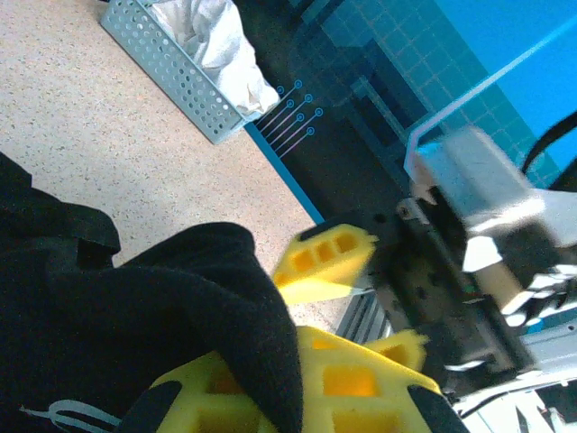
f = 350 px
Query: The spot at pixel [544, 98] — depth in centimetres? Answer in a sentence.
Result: The range from the camera to the spot at pixel [544, 98] is 56.8 cm.
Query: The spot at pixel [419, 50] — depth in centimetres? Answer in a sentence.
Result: The range from the camera to the spot at pixel [419, 50] is 62.2 cm.
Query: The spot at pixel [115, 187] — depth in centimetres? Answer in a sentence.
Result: The range from the camera to the spot at pixel [115, 187] is 41.9 cm.
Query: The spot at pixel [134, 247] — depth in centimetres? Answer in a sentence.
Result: The range from the camera to the spot at pixel [134, 247] is 39.3 cm.
